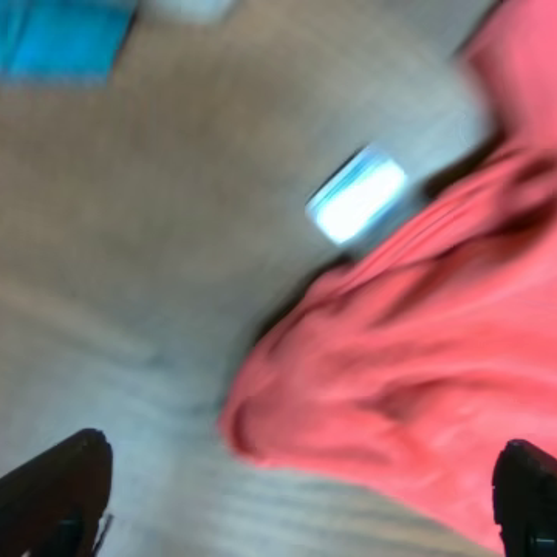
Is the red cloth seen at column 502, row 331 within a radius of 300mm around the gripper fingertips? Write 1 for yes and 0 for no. 1
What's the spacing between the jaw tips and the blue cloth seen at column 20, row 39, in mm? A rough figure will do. about 168mm
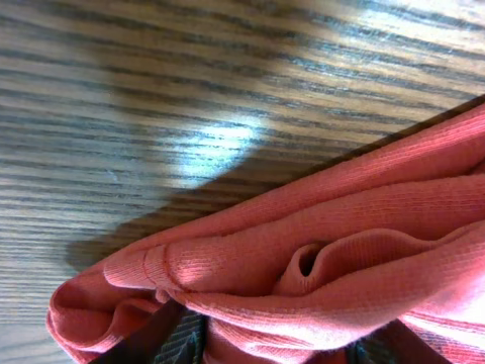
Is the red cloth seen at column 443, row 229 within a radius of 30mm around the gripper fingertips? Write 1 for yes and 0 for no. 0
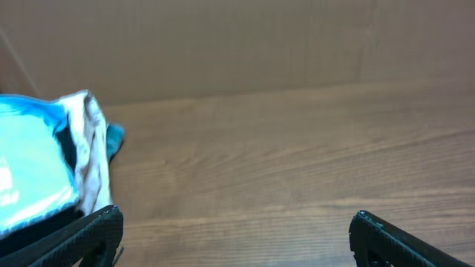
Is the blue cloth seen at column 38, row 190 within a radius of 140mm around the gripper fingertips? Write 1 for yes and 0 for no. 0
